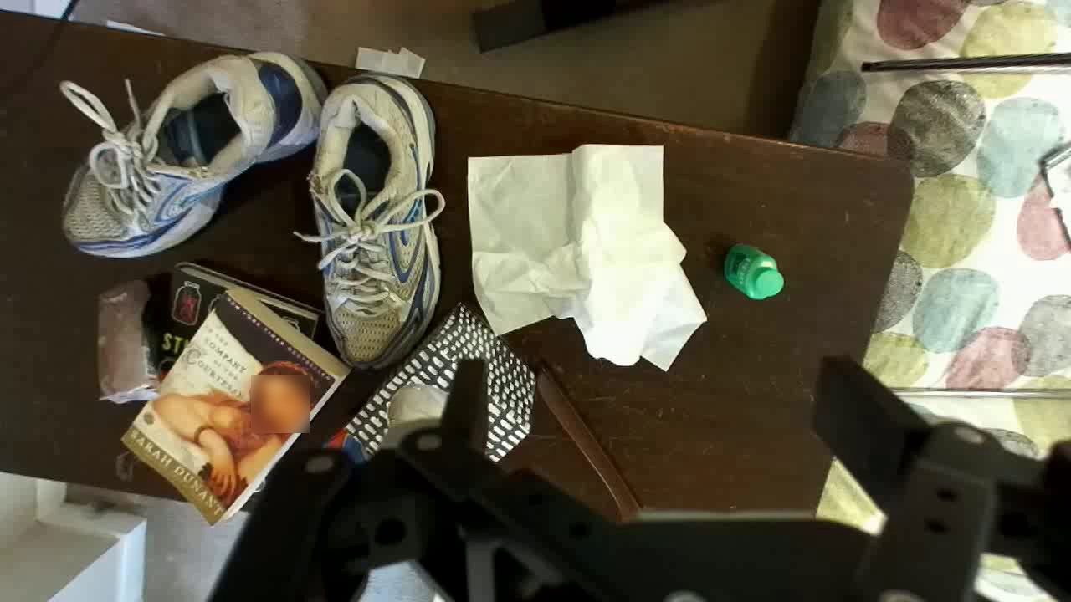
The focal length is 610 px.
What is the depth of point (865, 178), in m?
0.569
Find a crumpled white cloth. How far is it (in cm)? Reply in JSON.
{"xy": [577, 242], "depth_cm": 56.3}
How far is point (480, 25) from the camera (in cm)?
119.3
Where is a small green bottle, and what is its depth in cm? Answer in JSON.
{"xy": [752, 272], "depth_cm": 51.3}
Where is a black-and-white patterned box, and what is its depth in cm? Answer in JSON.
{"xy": [511, 385], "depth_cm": 54.6}
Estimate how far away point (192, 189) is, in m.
0.509
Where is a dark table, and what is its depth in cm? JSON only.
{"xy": [736, 410], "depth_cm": 63.2}
